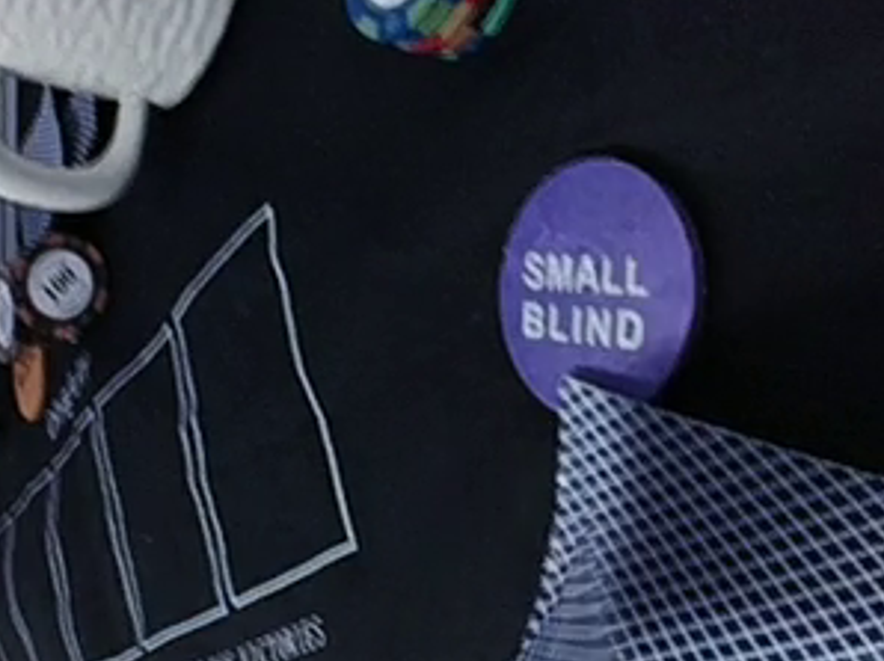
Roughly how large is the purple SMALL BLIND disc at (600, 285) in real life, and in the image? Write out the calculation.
Actual span ≈ 3.9 cm
Edges: (600, 158), (600, 377)
Apparent span = 377 − 158 = 219 px
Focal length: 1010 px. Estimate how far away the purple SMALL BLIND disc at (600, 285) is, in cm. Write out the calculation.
Distance from the camera = focal length × actual span ÷ apparent span = 1010 × 3.9 ÷ 219 = 18.0 cm
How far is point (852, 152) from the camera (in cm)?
14.5
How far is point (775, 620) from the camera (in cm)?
14.6
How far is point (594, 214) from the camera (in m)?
0.180
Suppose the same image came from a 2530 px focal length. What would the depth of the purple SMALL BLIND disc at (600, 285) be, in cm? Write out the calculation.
Distance from the camera = focal length × actual span ÷ apparent span = 2530 × 3.9 ÷ 219 = 45.1 cm
